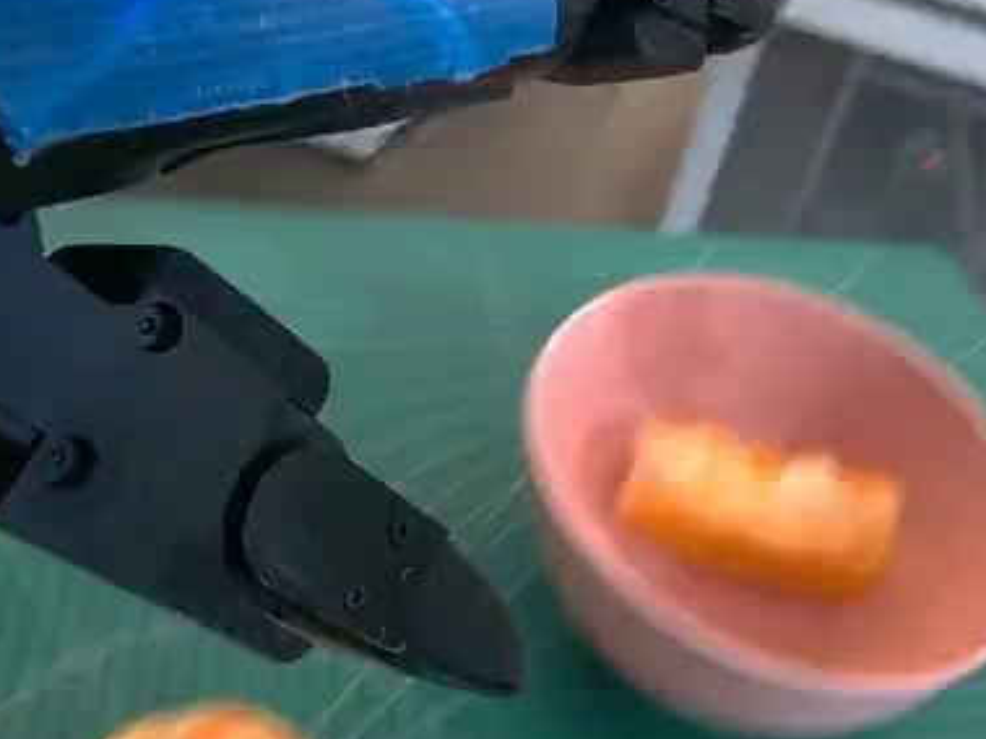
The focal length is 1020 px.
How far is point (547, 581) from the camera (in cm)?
41.8
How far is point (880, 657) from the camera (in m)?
0.373
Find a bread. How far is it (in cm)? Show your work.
Position in the image: (776, 519)
Edge pixels: (630, 468), (891, 550)
Size in the image = sqrt((891 - 630)**2 + (550 - 468)**2) = 274 px
Real size ~ 10.8 cm
Depth = focal length * real size / size in the image = 1020 * 10.8 / 274 = 40.2 cm
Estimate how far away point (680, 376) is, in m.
0.457
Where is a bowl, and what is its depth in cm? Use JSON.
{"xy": [766, 360], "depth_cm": 46.3}
